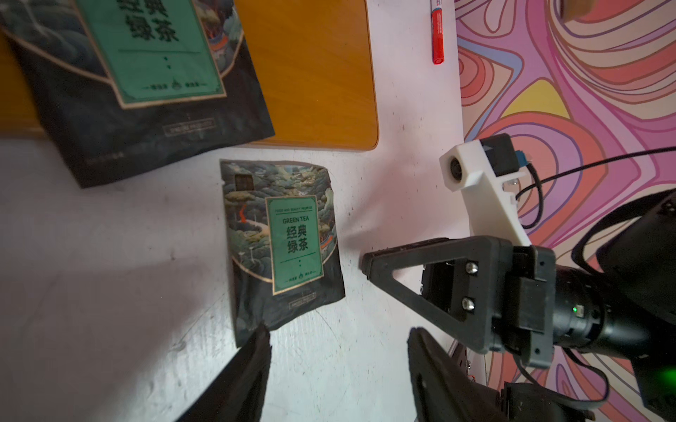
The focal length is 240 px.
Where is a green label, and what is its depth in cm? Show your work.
Position in the image: (292, 211)
Edges: (291, 197), (298, 285)
Size in the image = √((298 − 291)² + (285 − 197)²) = 88 px
True size ≈ 5.1 cm
Distance = focal length × true size ÷ size in the image = 240 × 5.1 ÷ 88 = 13.9 cm
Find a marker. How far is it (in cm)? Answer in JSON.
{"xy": [437, 28], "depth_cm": 37.0}
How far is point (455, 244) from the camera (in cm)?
15.5
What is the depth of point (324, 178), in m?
0.17
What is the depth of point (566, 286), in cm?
16.2
